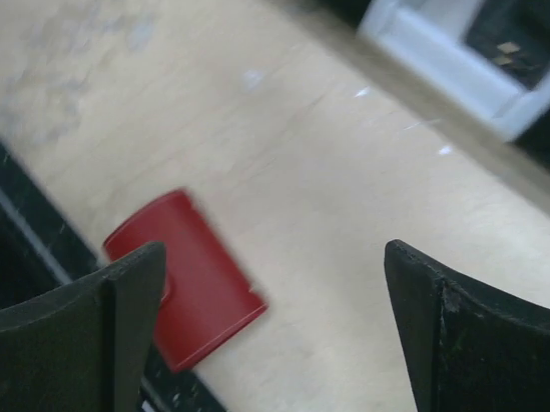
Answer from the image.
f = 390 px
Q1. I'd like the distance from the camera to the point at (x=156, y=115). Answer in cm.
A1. 31.3 cm

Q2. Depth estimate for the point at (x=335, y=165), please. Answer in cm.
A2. 28.1 cm

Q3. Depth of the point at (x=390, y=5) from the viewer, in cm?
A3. 24.3 cm

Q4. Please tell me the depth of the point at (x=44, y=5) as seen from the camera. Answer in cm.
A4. 35.4 cm

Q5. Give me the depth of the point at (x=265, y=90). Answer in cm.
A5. 30.0 cm

